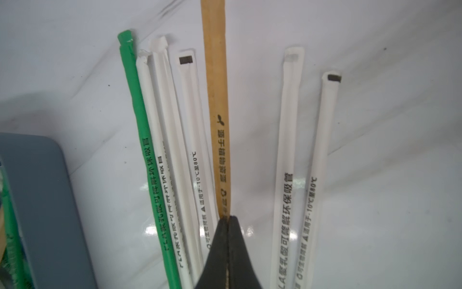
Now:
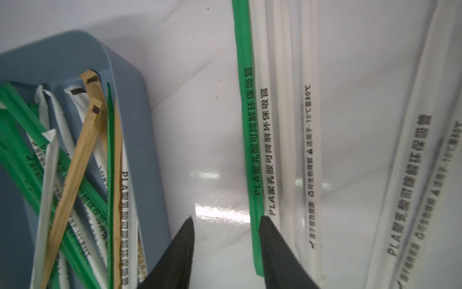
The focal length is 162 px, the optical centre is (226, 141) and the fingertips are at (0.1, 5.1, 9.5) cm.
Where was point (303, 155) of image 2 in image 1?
[198, 213]
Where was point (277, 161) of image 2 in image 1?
[177, 219]
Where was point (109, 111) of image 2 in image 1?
[6, 195]
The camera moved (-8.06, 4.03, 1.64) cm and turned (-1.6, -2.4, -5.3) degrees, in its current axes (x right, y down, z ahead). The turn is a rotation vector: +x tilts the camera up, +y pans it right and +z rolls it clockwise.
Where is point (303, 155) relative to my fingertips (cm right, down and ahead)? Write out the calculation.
Match in image 1: (198, 213)
Lens distortion: small
Without the rotation = (198, 213) rotated by (1.6, 2.4, 5.3) degrees = (199, 205)
Shift in x = 199 - 303 = -104 px
Pixels from centre = 199 - 226 = -27 px
Depth = (focal length · move right - pixels from centre · move ahead) / shift = (162 · (-8.06) - (-27) · 1.64) / (-104) = (-1305.72 - (-44.28)) / (-104) = -1261.44 / (-104) = 12.1 cm
Right of the camera = (x - centre x) · depth / focal length = (303 - 226) · 12.1 / 162 = 5.8 cm
Down from the camera = (y - centre y) · depth / focal length = (155 - 141) · 12.1 / 162 = 1.0 cm
From the fingertips = (right, down, depth) - fingertips = (5.8, 1.0, 12.1) - (0.1, 5.1, 9.5) = (5.7, -4.1, 2.6) cm
Would the fingertips close on that exact spot? no
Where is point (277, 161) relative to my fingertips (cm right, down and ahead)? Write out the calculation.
Match in image 1: (177, 219)
Lens distortion: small
Without the rotation = (177, 219) rotated by (1.6, 2.4, 5.3) degrees = (178, 208)
Shift in x = 178 - 277 = -99 px
Pixels from centre = 178 - 226 = -48 px
Depth = (focal length · move right - pixels from centre · move ahead) / shift = (162 · (-8.06) - (-48) · 1.64) / (-99) = (-1305.72 - (-78.72)) / (-99) = -1227 / (-99) = 12.4 cm
Right of the camera = (x - centre x) · depth / focal length = (277 - 226) · 12.4 / 162 = 3.9 cm
Down from the camera = (y - centre y) · depth / focal length = (161 - 141) · 12.4 / 162 = 1.5 cm
From the fingertips = (right, down, depth) - fingertips = (3.9, 1.5, 12.4) - (0.1, 5.1, 9.5) = (3.8, -3.6, 2.9) cm
Would the fingertips close on that exact spot? no
